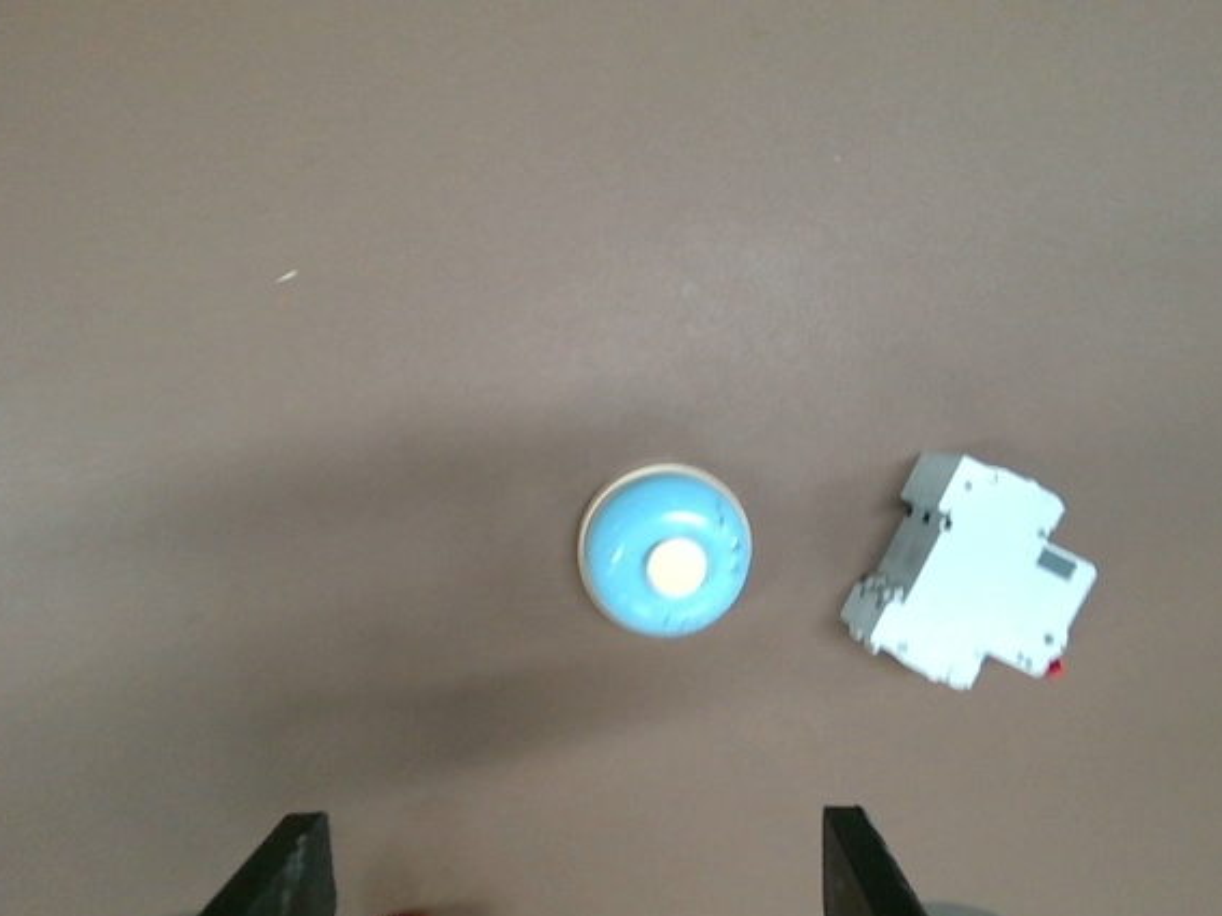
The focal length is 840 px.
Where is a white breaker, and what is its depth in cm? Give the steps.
Pixel: (968, 572)
Edges: (929, 678), (1028, 479)
Apparent size = sqrt((1028 - 929)^2 + (678 - 479)^2) = 222 px
Real size ≈ 7.8 cm
Distance from the camera = focal length * real size / apparent size = 840 * 7.8 / 222 = 29.5 cm
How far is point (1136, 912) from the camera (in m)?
0.358
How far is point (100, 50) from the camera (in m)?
0.280
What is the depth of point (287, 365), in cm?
29.9
